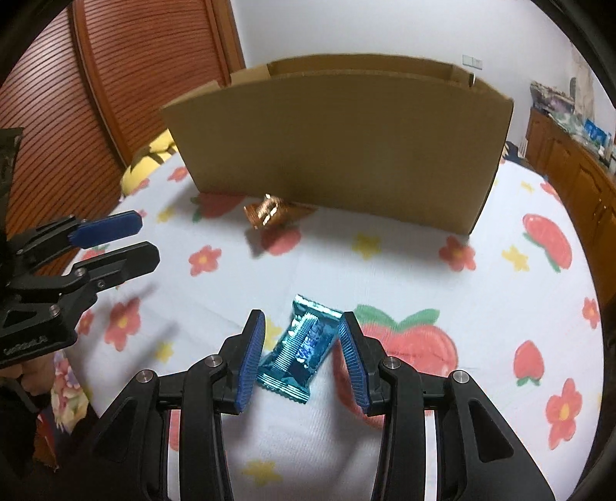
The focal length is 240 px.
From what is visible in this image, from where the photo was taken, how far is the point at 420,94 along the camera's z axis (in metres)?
0.103

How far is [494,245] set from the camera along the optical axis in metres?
0.156

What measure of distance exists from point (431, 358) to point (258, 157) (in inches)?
8.06

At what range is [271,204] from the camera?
7.30 inches

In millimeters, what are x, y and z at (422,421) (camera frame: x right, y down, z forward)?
(33, 45, 47)

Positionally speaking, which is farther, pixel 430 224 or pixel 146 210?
pixel 146 210

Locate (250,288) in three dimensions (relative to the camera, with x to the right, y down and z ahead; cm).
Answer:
(-3.7, 2.4, 17.1)

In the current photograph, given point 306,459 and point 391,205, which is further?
point 391,205

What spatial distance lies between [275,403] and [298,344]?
0.039m

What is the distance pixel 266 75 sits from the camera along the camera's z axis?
30.9 cm

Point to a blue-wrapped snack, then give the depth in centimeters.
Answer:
[300,351], 12.6 centimeters

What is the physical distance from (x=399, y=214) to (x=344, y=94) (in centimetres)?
10.8

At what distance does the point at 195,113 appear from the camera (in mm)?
175

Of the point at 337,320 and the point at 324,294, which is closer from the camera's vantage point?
the point at 337,320

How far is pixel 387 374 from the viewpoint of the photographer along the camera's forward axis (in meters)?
0.069

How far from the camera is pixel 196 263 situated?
0.646 ft

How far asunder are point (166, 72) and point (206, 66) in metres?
0.250

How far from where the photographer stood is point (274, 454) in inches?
3.83
